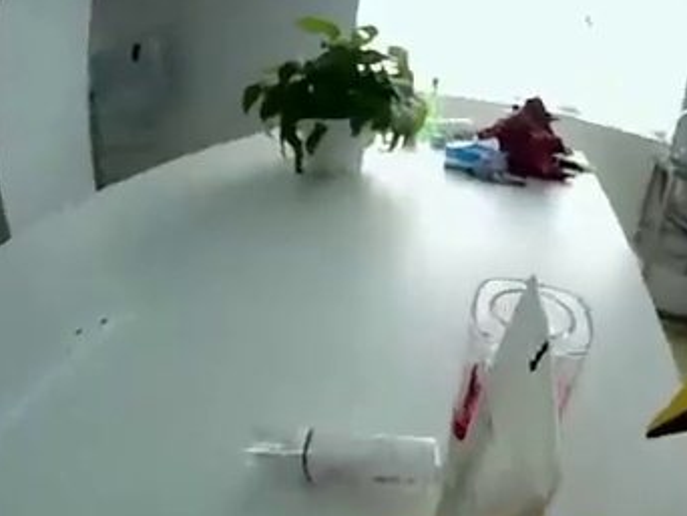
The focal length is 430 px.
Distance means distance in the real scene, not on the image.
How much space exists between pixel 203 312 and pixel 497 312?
37.2cm

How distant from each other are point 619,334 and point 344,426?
1.021 feet

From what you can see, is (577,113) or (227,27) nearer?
(577,113)

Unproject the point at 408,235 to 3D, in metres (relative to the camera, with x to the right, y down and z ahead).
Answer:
(0.092, -0.032, 0.604)

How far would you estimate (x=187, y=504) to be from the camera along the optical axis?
23.0 centimetres

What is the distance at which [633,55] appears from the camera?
5.542ft

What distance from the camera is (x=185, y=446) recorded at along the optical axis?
0.275 m

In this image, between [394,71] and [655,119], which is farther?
[655,119]

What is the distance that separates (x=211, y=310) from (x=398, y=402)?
0.230m

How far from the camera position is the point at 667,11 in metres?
1.496

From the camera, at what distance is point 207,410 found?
307 millimetres

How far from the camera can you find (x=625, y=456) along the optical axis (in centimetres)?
23.7

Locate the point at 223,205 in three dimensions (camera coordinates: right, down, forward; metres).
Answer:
(-0.219, -0.099, 0.753)

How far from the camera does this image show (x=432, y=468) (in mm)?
226

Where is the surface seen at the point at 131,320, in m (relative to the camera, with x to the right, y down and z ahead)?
(-0.238, 0.055, 0.428)

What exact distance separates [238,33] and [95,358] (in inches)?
101.74

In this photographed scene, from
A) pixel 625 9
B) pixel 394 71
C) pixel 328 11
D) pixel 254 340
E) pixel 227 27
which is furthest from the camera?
pixel 227 27

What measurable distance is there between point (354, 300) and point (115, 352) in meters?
0.257

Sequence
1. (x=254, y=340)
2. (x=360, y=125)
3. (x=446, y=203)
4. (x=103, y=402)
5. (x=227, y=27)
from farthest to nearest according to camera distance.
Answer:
(x=227, y=27) > (x=360, y=125) > (x=446, y=203) > (x=254, y=340) > (x=103, y=402)

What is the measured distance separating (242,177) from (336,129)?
0.241m

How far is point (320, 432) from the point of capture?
9.88 inches

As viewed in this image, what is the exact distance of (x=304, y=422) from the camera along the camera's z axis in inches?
11.59

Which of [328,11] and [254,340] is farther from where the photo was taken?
[328,11]
